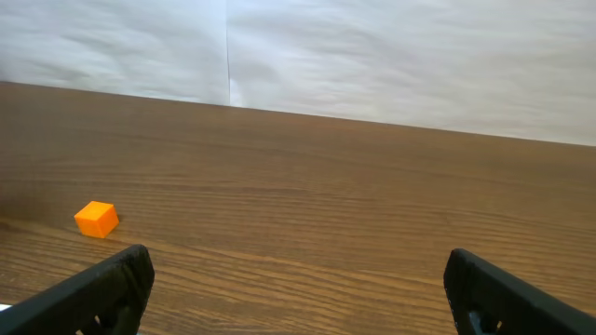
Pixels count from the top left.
the orange block forward distance from tips along the tool axis: 5.9 in
the orange block offset from gripper (L/R): 8.6 in to the left
